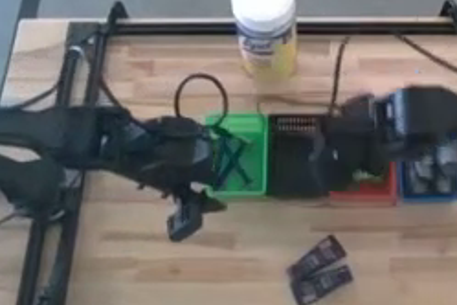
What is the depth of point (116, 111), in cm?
75.0
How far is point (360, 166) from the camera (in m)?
0.850
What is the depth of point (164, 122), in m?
0.725
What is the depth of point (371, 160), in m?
0.801
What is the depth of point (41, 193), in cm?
90.1
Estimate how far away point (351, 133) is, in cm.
72.0
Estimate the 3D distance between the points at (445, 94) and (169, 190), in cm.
39.9
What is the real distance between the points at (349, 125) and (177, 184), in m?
0.265
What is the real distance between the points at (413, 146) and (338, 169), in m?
0.173
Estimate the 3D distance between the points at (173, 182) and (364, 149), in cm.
27.3
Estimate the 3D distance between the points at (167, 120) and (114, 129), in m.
0.069
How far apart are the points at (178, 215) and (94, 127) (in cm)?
16.6
